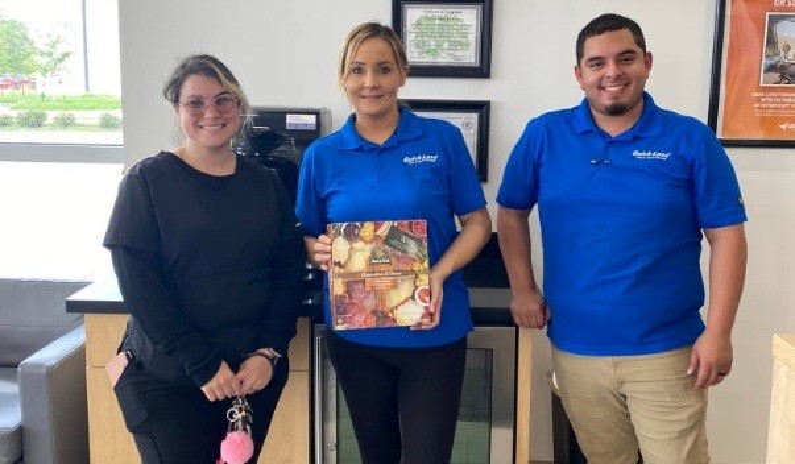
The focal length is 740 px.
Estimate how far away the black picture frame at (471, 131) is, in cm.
251.8
